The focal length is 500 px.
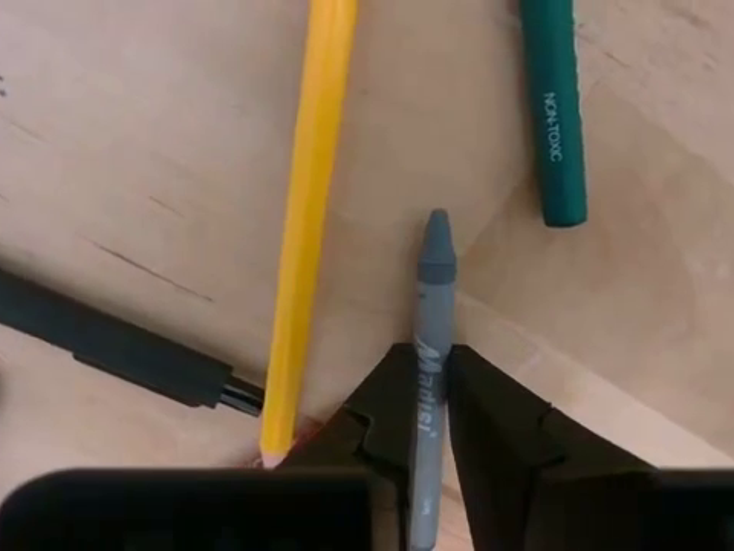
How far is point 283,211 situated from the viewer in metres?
0.10

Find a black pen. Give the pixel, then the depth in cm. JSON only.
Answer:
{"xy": [57, 331], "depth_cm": 10.5}

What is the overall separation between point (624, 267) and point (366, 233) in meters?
0.05

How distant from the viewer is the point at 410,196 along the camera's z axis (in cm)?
9.5

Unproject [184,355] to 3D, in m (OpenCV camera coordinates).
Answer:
(-0.039, 0.017, 0.108)

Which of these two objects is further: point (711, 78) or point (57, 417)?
point (57, 417)

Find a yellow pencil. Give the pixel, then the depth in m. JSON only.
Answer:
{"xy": [311, 215], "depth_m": 0.090}

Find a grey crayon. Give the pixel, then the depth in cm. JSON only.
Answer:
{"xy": [430, 283], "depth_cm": 9.8}

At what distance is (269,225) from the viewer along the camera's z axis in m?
0.10

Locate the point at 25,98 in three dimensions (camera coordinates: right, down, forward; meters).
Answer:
(-0.062, -0.032, 0.092)

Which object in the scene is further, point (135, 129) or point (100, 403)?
point (100, 403)

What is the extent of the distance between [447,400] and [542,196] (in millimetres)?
46

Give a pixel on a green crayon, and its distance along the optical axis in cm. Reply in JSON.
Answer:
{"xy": [554, 106], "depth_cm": 8.2}

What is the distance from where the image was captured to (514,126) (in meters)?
0.09

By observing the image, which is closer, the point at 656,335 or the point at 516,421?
the point at 516,421

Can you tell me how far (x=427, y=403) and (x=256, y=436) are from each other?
0.04 meters

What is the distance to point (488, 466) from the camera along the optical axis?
0.08 meters

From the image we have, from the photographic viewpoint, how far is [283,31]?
0.281ft

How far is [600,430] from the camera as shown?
113 mm

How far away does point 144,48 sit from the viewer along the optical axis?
0.09 meters

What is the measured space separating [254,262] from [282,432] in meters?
0.04
